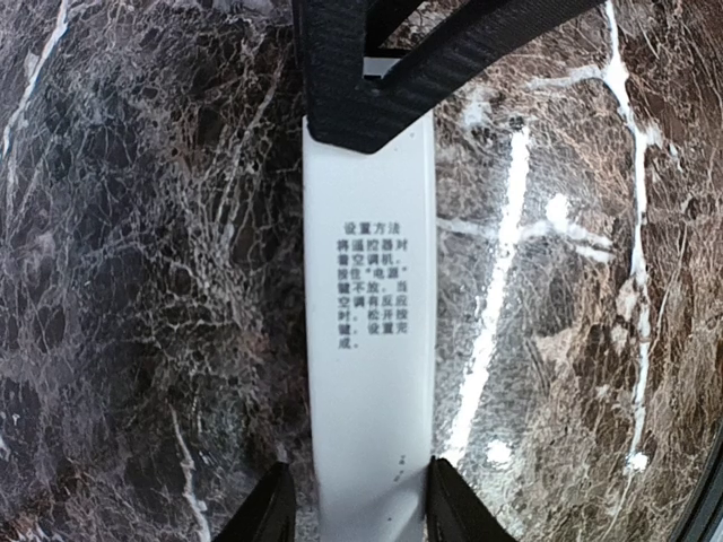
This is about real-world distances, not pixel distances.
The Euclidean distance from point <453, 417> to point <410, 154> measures 3.2 in.
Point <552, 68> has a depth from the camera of 4.3 in.
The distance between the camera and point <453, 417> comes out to 4.5 in.
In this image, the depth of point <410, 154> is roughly 3.1 in.
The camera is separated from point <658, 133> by 4.4 in.
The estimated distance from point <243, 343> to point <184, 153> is 2.4 in.
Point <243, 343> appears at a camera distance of 4.3 in.
